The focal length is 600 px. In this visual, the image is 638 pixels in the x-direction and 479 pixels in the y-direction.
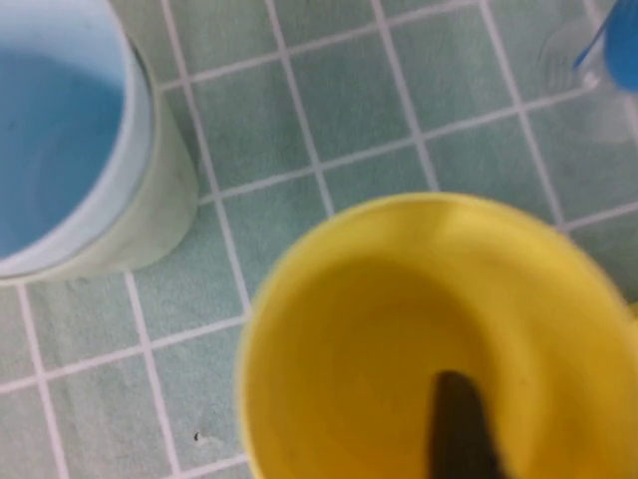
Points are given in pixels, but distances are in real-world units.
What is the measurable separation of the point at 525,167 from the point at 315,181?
8.3 cm

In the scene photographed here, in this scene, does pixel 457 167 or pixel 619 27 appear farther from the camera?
pixel 457 167

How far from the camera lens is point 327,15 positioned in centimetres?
24.8

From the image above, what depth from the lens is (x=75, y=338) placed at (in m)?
0.23

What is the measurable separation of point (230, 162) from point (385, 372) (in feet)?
0.34

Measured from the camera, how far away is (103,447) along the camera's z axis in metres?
0.23

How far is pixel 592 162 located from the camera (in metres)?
0.24

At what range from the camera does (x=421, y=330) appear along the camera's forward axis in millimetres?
223

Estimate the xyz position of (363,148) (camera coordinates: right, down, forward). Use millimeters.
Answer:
(21, -40, 242)

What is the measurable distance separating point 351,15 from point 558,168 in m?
0.10

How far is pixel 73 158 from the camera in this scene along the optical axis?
223mm

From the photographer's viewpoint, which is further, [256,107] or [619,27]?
[256,107]

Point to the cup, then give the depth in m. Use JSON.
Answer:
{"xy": [399, 330], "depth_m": 0.223}

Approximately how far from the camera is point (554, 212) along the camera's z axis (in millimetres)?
237

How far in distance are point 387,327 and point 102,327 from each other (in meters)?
0.11

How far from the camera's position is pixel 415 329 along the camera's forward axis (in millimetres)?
223

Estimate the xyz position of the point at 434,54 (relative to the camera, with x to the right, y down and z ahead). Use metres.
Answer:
(0.050, -0.078, 0.246)
